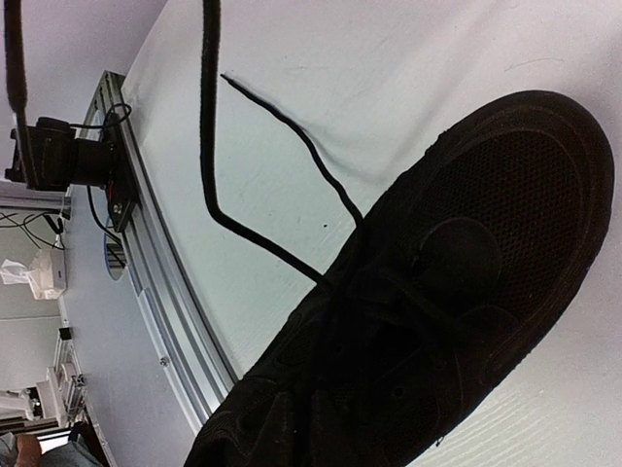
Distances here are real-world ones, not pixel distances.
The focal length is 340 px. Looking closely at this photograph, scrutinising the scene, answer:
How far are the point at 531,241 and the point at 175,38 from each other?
0.443m

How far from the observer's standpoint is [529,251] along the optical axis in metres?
0.088

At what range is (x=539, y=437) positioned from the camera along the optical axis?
12.5 centimetres

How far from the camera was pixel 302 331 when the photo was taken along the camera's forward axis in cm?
13.0

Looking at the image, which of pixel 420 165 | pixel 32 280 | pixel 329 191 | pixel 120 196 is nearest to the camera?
pixel 420 165

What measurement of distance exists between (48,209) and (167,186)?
17.52 inches

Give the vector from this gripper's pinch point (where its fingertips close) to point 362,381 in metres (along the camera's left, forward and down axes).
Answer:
(-0.017, 0.007, -0.003)

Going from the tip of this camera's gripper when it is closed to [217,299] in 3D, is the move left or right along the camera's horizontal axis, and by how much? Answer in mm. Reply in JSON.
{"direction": "left", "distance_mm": 78}

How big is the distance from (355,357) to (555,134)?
101 mm

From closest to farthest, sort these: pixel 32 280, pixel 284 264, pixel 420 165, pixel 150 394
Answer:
pixel 420 165 < pixel 284 264 < pixel 150 394 < pixel 32 280

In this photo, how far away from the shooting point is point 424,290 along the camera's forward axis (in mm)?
104

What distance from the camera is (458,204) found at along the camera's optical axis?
102 mm

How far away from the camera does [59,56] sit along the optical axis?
0.386 meters

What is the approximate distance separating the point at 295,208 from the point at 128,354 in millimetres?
332

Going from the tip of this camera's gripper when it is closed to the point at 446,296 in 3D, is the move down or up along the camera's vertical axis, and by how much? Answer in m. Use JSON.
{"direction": "up", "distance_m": 0.031}

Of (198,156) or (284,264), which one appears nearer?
(284,264)

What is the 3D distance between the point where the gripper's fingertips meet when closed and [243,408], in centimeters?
4.7

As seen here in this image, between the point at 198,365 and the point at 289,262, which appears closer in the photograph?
the point at 289,262

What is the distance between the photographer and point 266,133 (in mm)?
251

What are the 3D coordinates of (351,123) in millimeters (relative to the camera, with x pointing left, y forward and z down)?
(-30, 205, -71)

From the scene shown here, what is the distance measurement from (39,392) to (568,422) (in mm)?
1072

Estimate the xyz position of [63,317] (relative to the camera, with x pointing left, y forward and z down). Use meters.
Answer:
(0.586, 0.657, 0.204)

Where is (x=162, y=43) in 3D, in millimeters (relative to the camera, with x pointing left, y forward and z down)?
(196, 386, -265)

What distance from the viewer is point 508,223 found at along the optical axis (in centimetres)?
9.1

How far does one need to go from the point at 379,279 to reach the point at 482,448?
0.434 ft

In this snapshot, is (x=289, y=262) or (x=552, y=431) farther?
(x=289, y=262)

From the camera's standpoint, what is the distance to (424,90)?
17.5 centimetres
